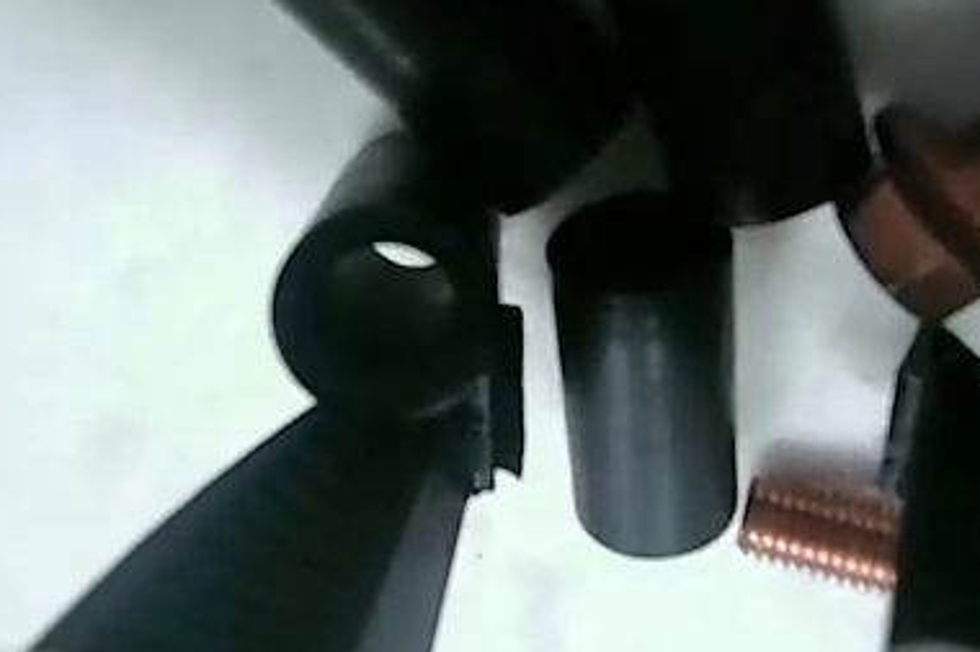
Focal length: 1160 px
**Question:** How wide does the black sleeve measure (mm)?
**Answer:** 16 mm.

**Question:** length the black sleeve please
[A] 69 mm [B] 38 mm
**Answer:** B

